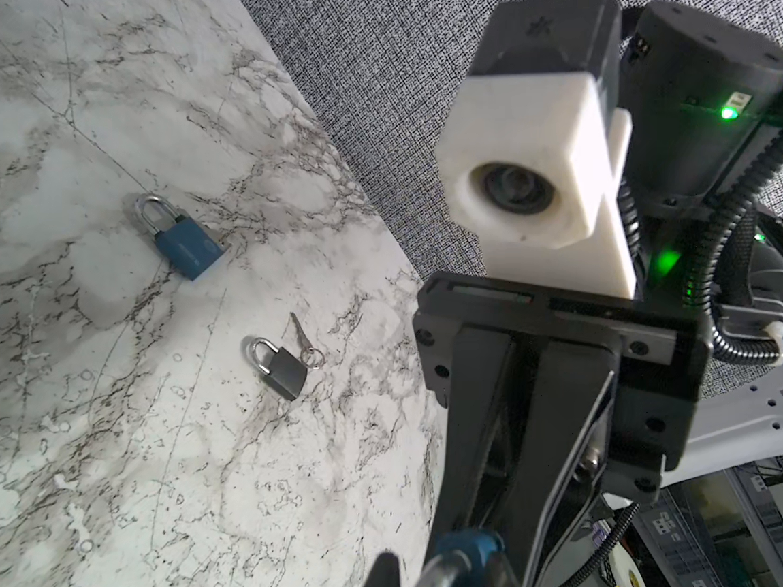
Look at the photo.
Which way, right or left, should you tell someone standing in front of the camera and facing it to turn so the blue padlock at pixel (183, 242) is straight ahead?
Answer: Right
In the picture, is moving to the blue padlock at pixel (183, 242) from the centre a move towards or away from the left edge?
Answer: Towards
